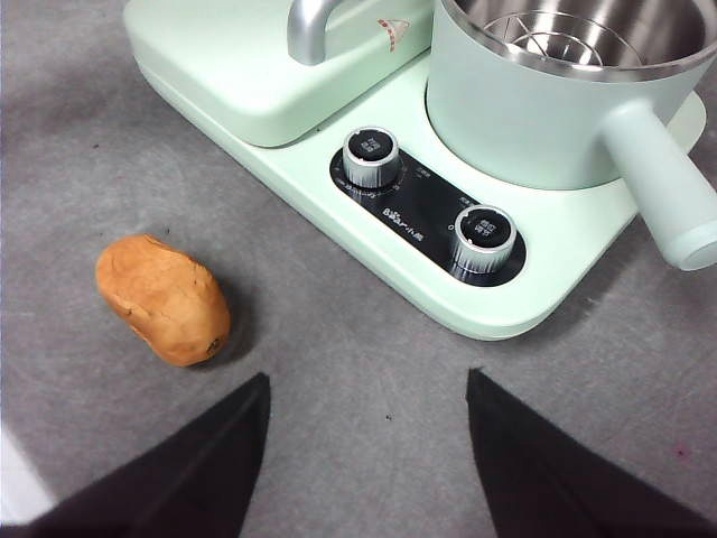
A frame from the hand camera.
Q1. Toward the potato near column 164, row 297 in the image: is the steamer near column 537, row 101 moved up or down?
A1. down

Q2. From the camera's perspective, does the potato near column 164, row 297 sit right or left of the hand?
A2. left

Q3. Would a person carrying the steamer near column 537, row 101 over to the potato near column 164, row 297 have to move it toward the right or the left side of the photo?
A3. left

